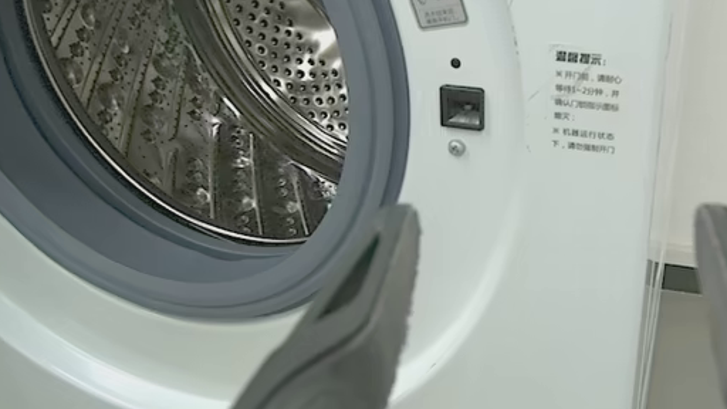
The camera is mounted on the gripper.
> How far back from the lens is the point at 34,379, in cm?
about 59 centimeters
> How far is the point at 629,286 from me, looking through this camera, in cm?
about 33 centimeters
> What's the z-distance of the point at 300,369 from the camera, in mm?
about 84 millimeters
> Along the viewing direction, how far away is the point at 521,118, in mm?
about 320 millimeters
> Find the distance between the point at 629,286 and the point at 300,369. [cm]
about 28 centimeters
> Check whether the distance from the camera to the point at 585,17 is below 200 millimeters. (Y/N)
N
